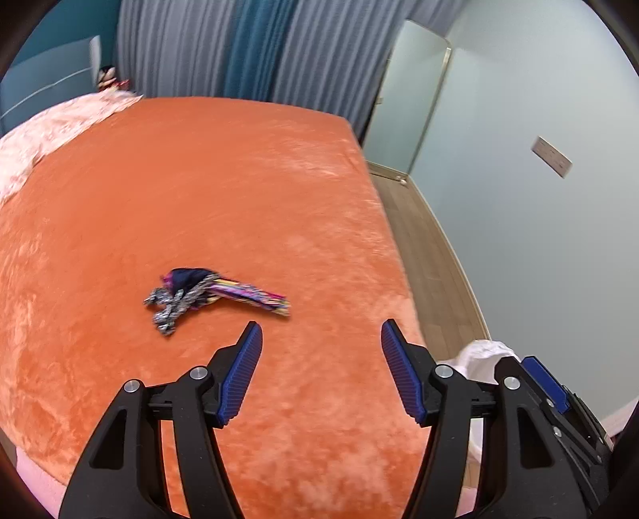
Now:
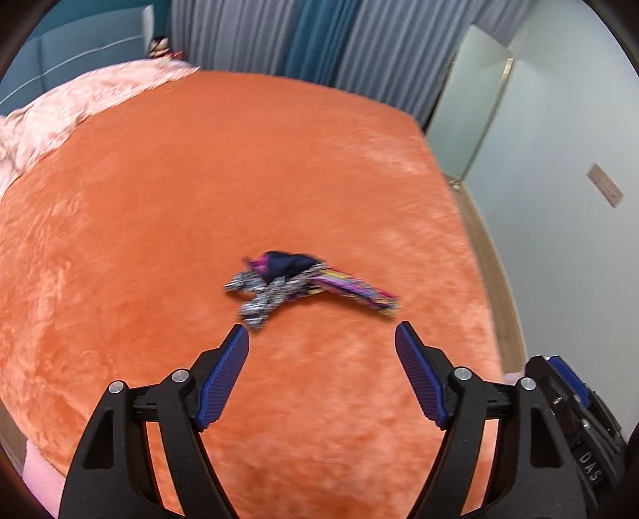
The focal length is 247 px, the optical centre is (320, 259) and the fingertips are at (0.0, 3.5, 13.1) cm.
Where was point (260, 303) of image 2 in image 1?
[166, 312]
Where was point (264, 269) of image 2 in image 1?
[170, 284]
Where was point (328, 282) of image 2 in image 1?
[221, 289]
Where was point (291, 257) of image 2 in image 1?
[190, 271]
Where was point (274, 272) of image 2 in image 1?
[177, 285]
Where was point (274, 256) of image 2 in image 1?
[178, 272]
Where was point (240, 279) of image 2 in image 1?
[154, 294]
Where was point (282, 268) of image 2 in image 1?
[182, 281]
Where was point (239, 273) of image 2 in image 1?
[154, 289]
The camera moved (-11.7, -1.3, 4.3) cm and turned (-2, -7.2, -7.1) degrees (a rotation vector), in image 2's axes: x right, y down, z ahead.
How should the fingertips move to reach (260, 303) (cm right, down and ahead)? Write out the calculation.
Same point in image 1: (166, 312)
Lens distortion: too large to triangulate
Depth: about 28.4 cm
Right of the camera: about -7.1 cm
Down from the camera: about 5.2 cm
From the fingertips = (right, down, depth) - fingertips = (-7.1, 5.2, 28.4) - (0.0, 3.5, 13.1) = (-7.1, 1.7, 15.3) cm
Is that point where the fingertips would close? no
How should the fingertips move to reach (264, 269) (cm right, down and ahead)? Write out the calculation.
Same point in image 1: (170, 284)
Lens distortion: too large to triangulate
Depth: about 30.8 cm
Right of the camera: about -7.2 cm
Down from the camera: about 1.3 cm
From the fingertips = (right, down, depth) - fingertips = (-7.2, 1.3, 30.8) - (0.0, 3.5, 13.1) = (-7.2, -2.2, 17.7) cm
Is that point where the fingertips would close? no
